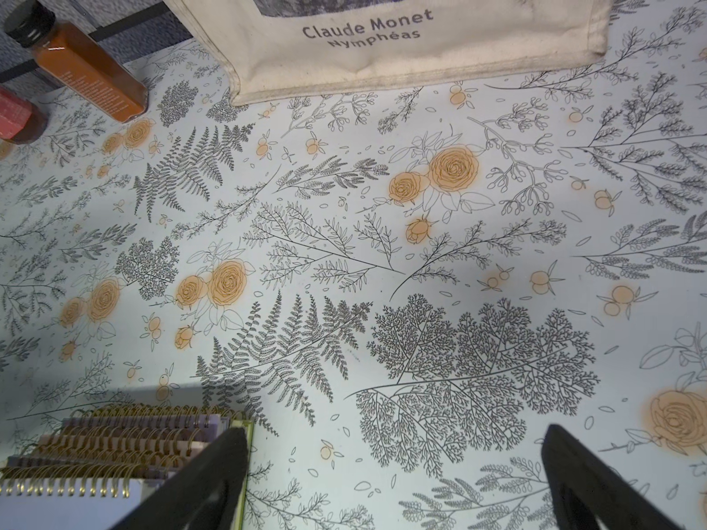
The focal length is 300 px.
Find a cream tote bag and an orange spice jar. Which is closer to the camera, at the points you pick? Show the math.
Cream tote bag: pixel (288, 47), depth: about 27.7 cm
Orange spice jar: pixel (67, 53), depth: about 30.8 cm
Comparison: 27.7 < 30.8
Closer to the camera: cream tote bag
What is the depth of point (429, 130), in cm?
25.9
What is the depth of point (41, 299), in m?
0.327
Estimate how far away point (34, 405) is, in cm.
28.5
